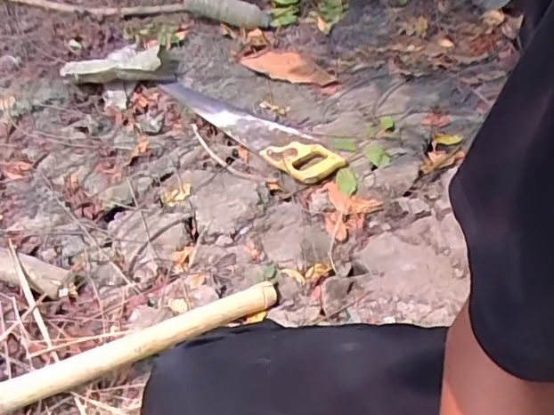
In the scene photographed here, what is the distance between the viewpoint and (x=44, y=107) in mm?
1293

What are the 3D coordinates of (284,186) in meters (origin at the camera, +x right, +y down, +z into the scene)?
(0.015, -0.042, 1.093)

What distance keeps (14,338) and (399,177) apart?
28.55 inches

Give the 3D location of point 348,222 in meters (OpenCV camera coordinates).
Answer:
(0.134, 0.027, 1.023)

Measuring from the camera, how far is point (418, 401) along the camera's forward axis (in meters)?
0.383

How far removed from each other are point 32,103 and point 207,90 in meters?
0.414

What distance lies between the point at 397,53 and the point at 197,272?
0.843 meters

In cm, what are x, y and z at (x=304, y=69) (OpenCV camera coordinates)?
(6.8, -34.5, 137.5)

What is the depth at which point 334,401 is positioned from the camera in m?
0.378

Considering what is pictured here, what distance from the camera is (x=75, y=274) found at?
2.928 feet

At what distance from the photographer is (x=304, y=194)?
3.546 feet

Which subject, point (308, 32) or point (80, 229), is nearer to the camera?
point (80, 229)

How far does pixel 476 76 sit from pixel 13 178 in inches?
42.12

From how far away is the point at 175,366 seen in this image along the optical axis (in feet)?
1.294

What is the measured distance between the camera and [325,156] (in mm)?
1106

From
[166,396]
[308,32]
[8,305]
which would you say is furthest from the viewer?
[308,32]

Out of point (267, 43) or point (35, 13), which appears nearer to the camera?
point (267, 43)

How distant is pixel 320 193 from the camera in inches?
42.45

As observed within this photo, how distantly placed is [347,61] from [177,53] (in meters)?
0.452

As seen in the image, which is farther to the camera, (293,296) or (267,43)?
(267,43)

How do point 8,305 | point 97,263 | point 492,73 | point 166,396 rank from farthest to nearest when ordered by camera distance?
point 492,73 > point 97,263 > point 8,305 > point 166,396

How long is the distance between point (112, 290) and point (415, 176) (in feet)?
1.991

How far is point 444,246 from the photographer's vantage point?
96.0 cm
